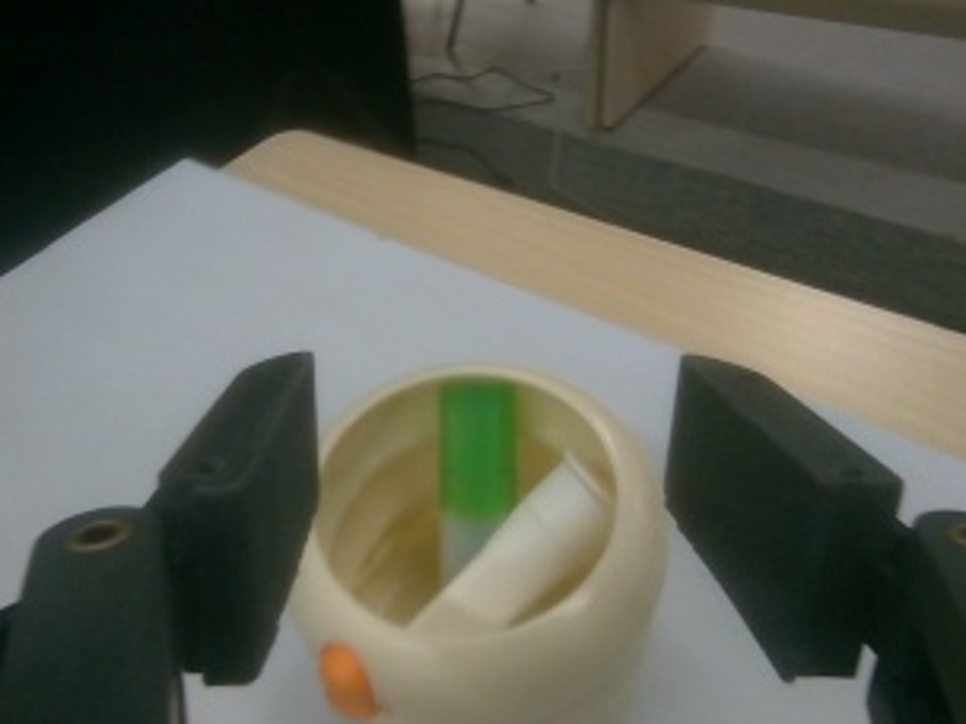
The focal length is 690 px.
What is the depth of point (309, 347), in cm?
36.4
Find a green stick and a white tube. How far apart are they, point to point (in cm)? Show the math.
Green stick: at (478, 452), depth: about 20.3 cm
White tube: at (519, 560), depth: about 18.4 cm
Offset in the image plane: about 2.8 cm
Depth offset = 20.3 - 18.4 = 1.9 cm
Straight-line distance = sqrt(offset in the image plane^2 + depth offset^2) = sqrt(2.8^2 + 1.9^2) = 3.4 cm
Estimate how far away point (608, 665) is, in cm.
16.3
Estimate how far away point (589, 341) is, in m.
0.342
